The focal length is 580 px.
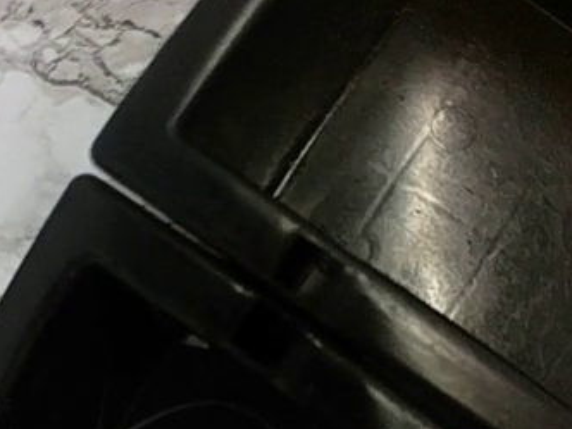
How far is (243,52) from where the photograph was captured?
83 mm

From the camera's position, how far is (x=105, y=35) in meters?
0.17

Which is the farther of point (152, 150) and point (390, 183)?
point (390, 183)

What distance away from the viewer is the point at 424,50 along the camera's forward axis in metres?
0.15

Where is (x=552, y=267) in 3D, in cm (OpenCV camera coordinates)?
(7.1, 1.2, 14.4)

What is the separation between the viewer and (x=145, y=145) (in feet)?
0.26

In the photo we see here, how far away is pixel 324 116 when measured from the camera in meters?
0.15

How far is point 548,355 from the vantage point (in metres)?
0.14

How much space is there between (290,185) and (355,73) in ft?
0.12

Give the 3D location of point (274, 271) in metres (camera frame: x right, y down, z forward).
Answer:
(-0.001, 0.007, 0.074)

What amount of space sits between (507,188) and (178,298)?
10.5 centimetres

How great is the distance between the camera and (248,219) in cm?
7.5

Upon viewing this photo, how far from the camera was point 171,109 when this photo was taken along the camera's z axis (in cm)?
7.8

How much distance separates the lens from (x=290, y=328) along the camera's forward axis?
0.238ft

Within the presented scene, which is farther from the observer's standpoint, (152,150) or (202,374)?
(202,374)

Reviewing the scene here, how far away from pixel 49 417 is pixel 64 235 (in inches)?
1.58

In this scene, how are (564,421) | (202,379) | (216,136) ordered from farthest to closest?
(202,379) → (216,136) → (564,421)

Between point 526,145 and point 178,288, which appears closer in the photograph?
point 178,288

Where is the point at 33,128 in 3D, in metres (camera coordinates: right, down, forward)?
(-0.076, -0.028, 0.165)

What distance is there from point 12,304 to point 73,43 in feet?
0.38

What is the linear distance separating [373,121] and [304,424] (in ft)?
0.27

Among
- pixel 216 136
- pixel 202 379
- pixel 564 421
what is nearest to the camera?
pixel 564 421
